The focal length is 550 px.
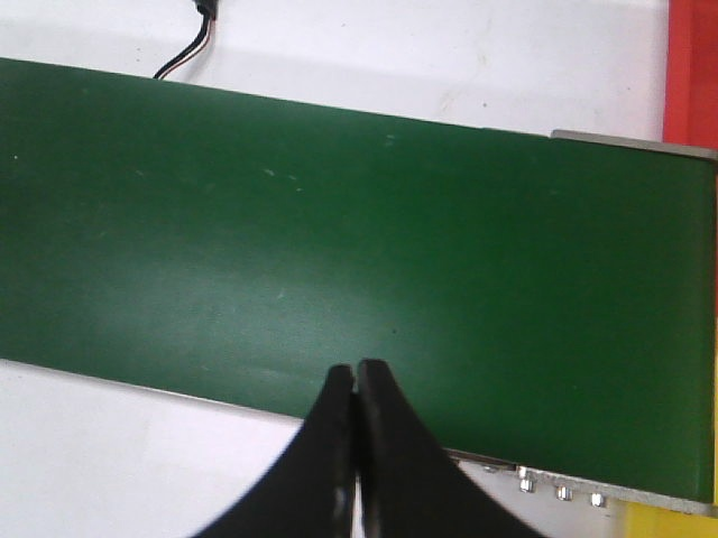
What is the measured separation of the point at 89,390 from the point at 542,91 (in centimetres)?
32.4

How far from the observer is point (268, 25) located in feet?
1.242

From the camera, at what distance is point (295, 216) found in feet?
0.847

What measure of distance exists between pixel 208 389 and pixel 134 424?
0.307 ft

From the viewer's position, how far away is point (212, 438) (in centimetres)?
29.7

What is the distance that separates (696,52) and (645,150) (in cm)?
14.7

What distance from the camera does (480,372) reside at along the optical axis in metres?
0.233

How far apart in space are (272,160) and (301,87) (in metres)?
0.115

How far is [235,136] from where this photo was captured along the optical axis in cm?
27.2

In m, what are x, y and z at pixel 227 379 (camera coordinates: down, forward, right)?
(0.053, 0.237, -0.055)

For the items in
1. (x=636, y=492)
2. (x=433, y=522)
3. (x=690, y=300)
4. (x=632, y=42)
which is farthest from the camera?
(x=632, y=42)

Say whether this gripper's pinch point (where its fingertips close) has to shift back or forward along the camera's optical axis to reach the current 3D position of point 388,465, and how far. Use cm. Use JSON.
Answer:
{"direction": "back", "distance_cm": 4.0}

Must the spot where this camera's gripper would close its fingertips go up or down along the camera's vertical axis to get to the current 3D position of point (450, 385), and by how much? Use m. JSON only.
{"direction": "down", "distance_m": 0.022}

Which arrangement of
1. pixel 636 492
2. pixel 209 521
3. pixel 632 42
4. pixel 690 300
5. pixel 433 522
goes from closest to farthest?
1. pixel 433 522
2. pixel 636 492
3. pixel 690 300
4. pixel 209 521
5. pixel 632 42

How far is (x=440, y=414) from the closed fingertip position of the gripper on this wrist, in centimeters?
12.1

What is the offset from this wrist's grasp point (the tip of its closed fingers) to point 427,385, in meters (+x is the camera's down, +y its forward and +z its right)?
(0.022, 0.116, 0.028)

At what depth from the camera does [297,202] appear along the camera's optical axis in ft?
0.854

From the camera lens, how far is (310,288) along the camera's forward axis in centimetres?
24.8

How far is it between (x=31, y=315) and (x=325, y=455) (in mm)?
221

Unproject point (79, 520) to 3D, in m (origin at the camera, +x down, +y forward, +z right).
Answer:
(0.137, 0.288, -0.143)

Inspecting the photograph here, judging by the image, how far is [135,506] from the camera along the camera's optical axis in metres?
0.289

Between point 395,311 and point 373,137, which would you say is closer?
point 395,311

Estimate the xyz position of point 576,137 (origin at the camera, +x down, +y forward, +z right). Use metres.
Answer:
(-0.056, 0.263, 0.104)

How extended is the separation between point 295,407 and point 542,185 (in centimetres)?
15.0

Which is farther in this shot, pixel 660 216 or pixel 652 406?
pixel 660 216

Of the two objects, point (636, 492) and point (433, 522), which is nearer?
point (433, 522)

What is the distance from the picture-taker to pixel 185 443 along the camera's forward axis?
0.975 ft
